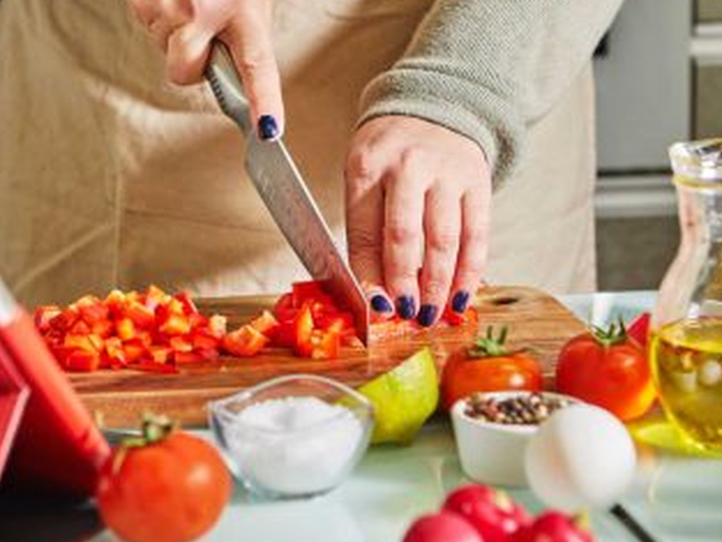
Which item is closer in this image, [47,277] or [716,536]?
[716,536]

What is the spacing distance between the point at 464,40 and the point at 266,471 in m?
0.69

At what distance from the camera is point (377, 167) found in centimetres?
158

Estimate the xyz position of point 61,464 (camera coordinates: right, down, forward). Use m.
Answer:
(-0.18, 0.12, 1.09)

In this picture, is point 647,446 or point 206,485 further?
point 647,446

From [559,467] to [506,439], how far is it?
0.08 m

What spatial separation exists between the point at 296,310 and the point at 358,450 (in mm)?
400

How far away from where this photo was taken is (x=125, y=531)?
1.04 meters

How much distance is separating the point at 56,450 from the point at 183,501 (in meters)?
0.09

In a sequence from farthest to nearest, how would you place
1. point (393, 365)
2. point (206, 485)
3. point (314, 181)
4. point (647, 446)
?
point (314, 181)
point (393, 365)
point (647, 446)
point (206, 485)

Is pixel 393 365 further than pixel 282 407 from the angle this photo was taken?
Yes

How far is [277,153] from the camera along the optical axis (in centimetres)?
152

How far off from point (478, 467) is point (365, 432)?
0.28 feet

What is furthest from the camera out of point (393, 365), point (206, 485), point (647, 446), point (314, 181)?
point (314, 181)

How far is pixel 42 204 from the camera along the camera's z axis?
6.80 feet

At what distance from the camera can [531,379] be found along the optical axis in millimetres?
1314

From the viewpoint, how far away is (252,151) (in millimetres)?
1550

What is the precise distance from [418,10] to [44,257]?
53 cm

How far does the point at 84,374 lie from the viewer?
1.45 meters

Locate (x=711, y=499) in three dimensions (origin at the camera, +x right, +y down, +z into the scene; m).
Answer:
(0.23, 0.15, 1.14)

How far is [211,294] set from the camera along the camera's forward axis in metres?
1.92

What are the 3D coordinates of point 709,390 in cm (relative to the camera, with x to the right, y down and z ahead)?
(24, 8, 121)

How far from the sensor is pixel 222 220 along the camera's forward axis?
6.20ft
